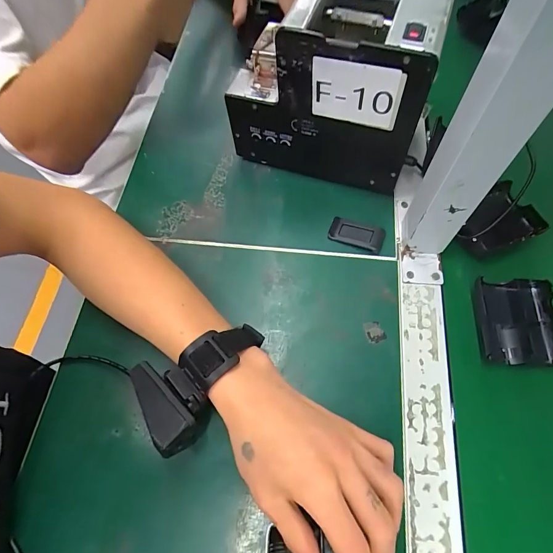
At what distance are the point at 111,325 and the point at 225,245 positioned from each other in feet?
0.421

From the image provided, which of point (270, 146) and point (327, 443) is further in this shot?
point (270, 146)

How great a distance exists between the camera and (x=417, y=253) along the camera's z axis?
0.340 metres

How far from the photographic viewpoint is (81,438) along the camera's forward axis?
282 mm

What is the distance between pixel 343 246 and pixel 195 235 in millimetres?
153

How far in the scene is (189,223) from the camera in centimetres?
37.3

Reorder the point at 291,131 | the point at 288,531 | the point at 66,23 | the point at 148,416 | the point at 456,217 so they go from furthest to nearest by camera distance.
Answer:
the point at 66,23 → the point at 291,131 → the point at 456,217 → the point at 148,416 → the point at 288,531

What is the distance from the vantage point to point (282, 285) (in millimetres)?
336

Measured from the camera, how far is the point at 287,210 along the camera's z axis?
37.1cm

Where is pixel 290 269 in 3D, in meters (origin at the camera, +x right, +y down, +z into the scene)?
(0.014, -0.007, 0.344)

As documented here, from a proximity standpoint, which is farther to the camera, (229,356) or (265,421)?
(229,356)

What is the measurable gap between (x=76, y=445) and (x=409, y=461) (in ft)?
0.875

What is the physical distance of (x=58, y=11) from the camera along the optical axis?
1.476ft

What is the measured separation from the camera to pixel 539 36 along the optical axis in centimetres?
16.5

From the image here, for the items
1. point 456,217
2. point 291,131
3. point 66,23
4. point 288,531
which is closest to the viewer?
point 288,531

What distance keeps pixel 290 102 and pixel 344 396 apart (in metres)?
0.266

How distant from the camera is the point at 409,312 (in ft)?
1.047

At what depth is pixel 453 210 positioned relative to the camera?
0.921ft

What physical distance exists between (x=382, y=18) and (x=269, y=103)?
0.115m

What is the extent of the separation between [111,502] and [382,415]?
0.223 meters

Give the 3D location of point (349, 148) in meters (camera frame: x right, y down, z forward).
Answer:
(0.073, -0.125, 0.342)

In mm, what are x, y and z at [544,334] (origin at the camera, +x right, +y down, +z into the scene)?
(237, 52, 290)

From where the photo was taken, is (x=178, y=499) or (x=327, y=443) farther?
(x=178, y=499)
